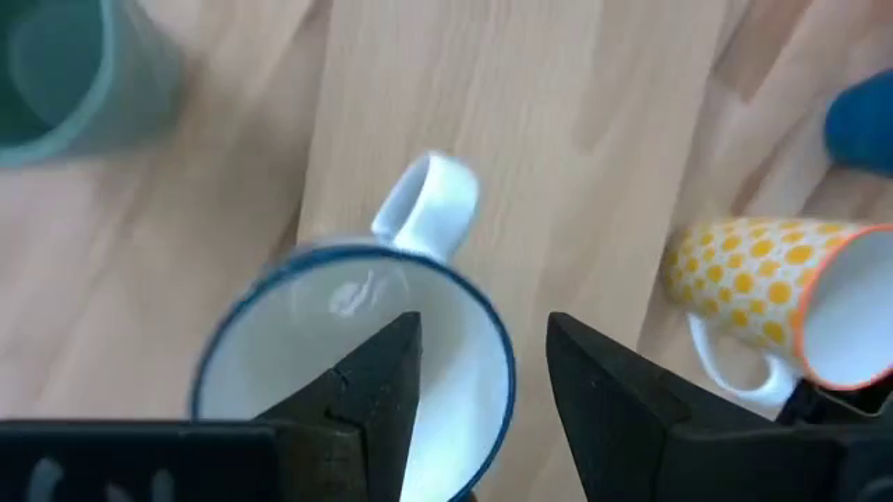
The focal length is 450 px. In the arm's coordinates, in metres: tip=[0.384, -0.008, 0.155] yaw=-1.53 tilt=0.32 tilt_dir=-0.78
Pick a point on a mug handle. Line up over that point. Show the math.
Mug handle: pixel (770, 395)
Spot straight below the gripper: (402, 251)
Offset right in the picture ≈ 0.180 m
Offset up in the picture ≈ -0.070 m
Picture right, in the arm's axes = (cos(yaw), sin(yaw)) = (cos(-1.53), sin(-1.53)) = (0.041, -0.999)
Picture up, in the arm's axes = (-sin(yaw), cos(yaw)) = (0.999, 0.041)
Move = offset right × picture right + offset up × picture up = 0.180 × (0.041, -0.999) + (-0.070) × (0.999, 0.041) = (-0.063, -0.183) m
Target = tip + move = (0.384, -0.008) + (-0.063, -0.183) = (0.321, -0.191) m
Length of the move = √((-0.063)² + (-0.183)²) = 0.194 m
Lined up before moving (within 0.02 m)? 0.194 ≥ 0.02, so no
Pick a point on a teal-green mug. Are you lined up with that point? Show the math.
Teal-green mug: pixel (66, 55)
Spot straight below the gripper: (402, 251)
Offset right in the picture ≈ -0.155 m
Offset up in the picture ≈ 0.097 m
Picture right, in the arm's axes = (cos(yaw), sin(yaw)) = (cos(-1.53), sin(-1.53)) = (0.041, -0.999)
Picture up, in the arm's axes = (-sin(yaw), cos(yaw)) = (0.999, 0.041)
Move = offset right × picture right + offset up × picture up = -0.155 × (0.041, -0.999) + 0.097 × (0.999, 0.041) = (0.091, 0.159) m
Target = tip + move = (0.384, -0.008) + (0.091, 0.159) = (0.475, 0.151) m
Length of the move = √(0.091² + 0.159²) = 0.183 m
Lined up (within 0.02 m)? 0.183 ≥ 0.02, so no
